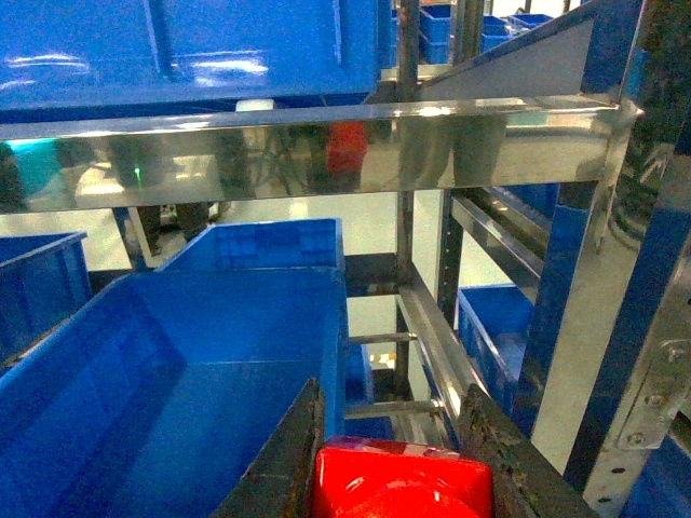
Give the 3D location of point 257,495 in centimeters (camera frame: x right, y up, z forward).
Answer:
(-1.4, -3.3, 6.4)

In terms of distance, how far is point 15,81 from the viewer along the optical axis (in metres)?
0.239

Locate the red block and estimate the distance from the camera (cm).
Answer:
(395, 490), 7.0 cm

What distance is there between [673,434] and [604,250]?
25.4cm

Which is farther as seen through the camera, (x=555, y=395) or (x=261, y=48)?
(x=555, y=395)

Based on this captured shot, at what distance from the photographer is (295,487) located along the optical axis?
67mm

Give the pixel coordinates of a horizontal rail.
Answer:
[324, 151]

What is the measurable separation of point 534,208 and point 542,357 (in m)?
0.391

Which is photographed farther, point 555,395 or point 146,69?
point 555,395

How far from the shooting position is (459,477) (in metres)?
0.074

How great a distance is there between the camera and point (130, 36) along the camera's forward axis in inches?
9.20

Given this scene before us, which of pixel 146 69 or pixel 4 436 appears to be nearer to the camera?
pixel 146 69

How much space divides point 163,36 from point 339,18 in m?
0.096

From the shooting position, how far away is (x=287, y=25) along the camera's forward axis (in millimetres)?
236

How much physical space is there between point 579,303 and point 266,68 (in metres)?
0.230

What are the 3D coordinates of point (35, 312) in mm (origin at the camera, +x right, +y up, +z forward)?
(-657, -86, 883)

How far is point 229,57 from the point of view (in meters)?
0.240

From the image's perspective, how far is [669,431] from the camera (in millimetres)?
386

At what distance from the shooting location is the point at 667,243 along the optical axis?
0.274m
